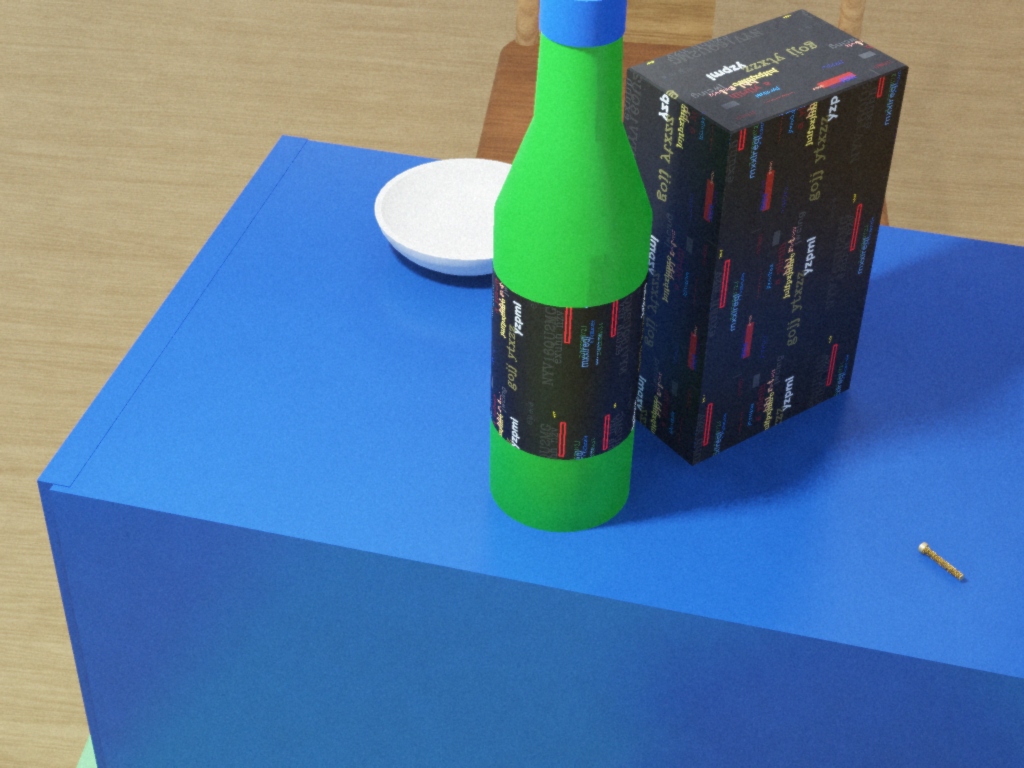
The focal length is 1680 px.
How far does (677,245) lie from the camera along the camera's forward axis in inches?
26.76

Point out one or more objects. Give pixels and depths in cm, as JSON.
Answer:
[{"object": "bolt", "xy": [940, 560], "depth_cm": 68.3}, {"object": "box", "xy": [757, 223], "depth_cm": 66.5}]

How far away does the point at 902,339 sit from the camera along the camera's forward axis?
80.5 centimetres

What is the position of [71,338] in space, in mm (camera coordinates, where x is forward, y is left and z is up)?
(2309, 605, 62)

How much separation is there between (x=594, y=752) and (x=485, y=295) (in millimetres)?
231

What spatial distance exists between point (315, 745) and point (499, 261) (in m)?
0.27

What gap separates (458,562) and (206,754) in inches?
7.83

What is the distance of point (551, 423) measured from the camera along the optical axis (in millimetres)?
660

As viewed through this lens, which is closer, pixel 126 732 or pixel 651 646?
pixel 651 646

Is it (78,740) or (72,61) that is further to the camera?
(72,61)

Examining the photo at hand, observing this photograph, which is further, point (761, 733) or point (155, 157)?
point (155, 157)

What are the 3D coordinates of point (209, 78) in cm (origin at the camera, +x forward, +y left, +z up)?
(289.2, 52.0, 52.5)

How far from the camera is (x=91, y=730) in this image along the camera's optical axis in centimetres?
81.5

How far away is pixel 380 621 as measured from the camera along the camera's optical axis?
2.329 feet

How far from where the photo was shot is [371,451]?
73.4 centimetres

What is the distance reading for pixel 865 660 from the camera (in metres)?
0.65

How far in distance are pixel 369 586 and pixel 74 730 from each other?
118.6 cm

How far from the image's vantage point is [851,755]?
68.8 cm
